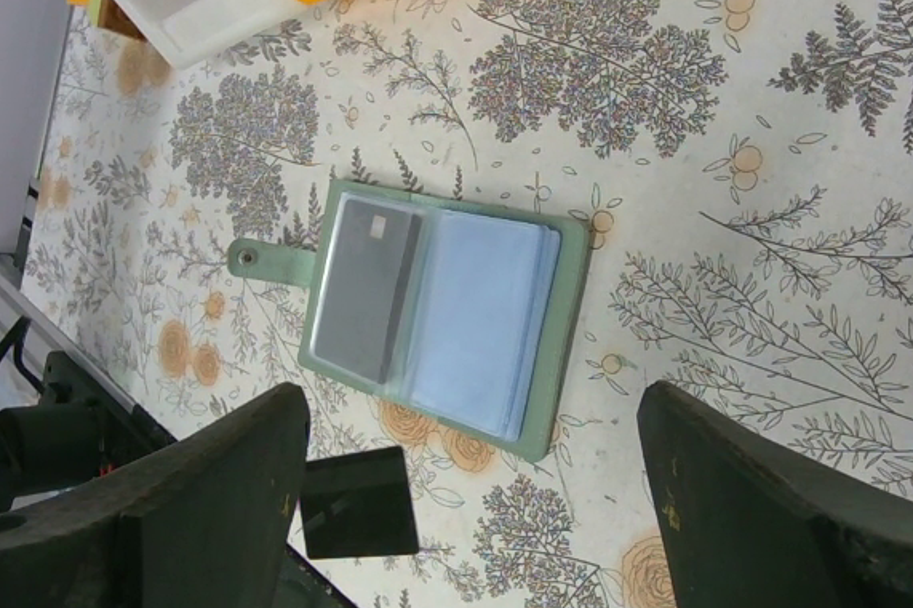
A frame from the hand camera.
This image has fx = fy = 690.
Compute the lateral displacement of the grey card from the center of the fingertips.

Left: 0.052 m

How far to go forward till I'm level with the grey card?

0.171 m

